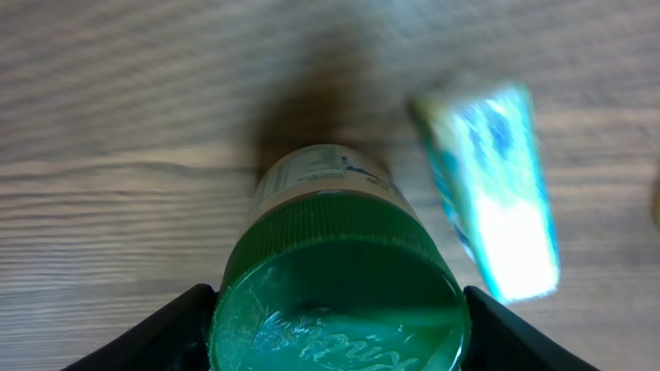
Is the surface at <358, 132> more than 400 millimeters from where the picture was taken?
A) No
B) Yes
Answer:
A
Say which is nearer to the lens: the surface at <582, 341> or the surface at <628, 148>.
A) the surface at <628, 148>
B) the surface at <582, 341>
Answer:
A
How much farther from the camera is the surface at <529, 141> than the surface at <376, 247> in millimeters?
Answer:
26 millimeters
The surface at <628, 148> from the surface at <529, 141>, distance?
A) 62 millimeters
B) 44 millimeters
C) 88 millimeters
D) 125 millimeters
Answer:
C
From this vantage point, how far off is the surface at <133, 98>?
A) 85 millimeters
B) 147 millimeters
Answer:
B
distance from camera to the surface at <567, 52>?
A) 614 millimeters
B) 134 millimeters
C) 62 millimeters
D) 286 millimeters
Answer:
B
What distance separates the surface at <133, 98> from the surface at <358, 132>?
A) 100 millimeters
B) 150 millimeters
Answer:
A
